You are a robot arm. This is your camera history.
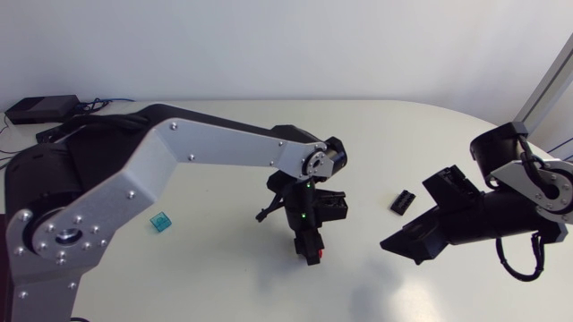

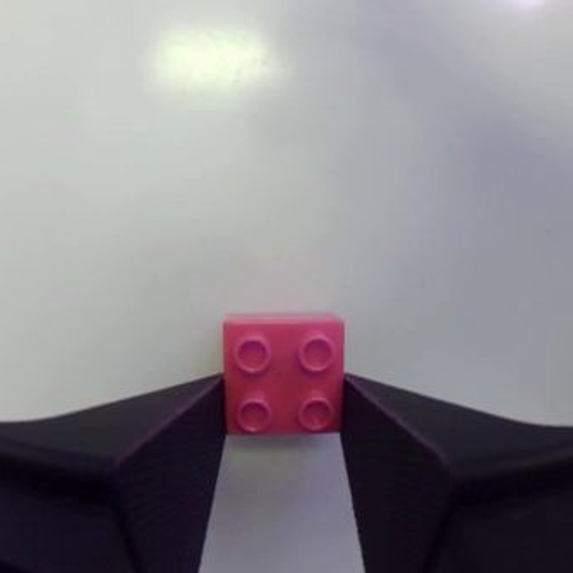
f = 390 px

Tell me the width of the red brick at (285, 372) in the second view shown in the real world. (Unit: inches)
1.2 inches

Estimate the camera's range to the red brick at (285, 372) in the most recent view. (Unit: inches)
3.9 inches

